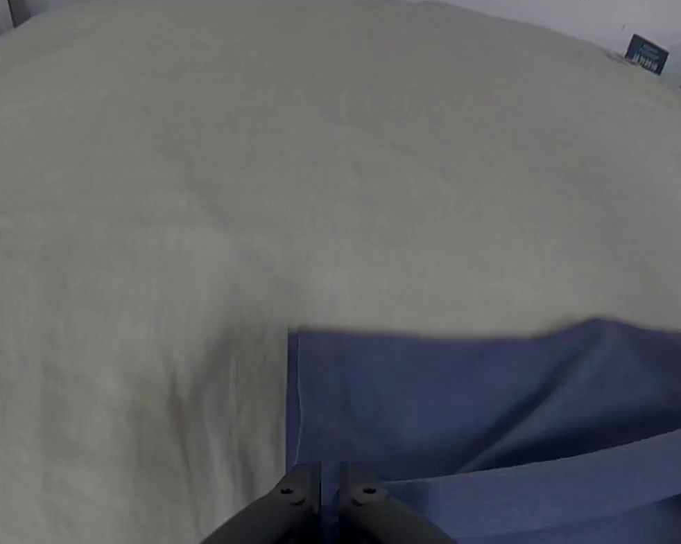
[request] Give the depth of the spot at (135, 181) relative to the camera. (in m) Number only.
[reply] 0.255
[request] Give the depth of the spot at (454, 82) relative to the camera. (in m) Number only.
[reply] 0.439
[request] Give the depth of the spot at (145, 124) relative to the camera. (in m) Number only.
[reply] 0.301
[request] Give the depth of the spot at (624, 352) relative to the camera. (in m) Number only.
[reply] 0.205
